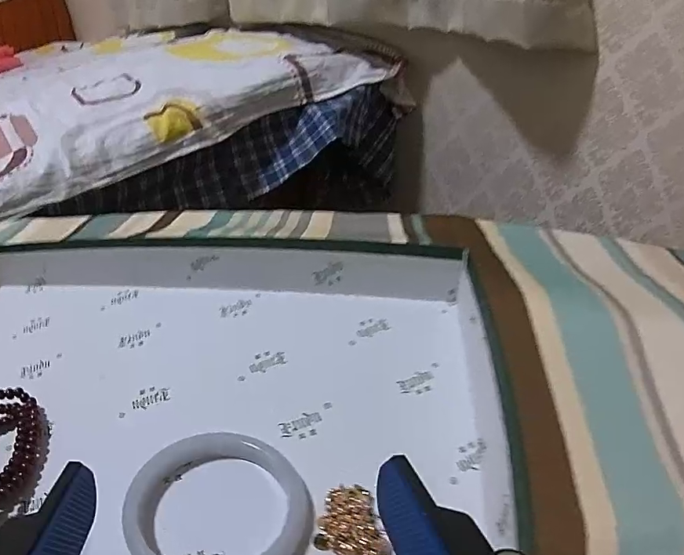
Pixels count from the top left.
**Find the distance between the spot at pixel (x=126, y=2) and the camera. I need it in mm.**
~1285 millimeters

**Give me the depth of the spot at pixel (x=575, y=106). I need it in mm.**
~682 millimeters

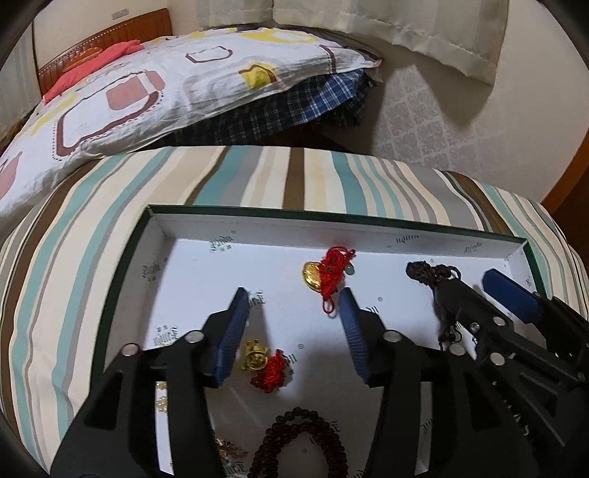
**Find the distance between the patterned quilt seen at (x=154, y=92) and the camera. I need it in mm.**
~323 millimeters

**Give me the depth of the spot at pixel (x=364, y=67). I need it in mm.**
~532 millimeters

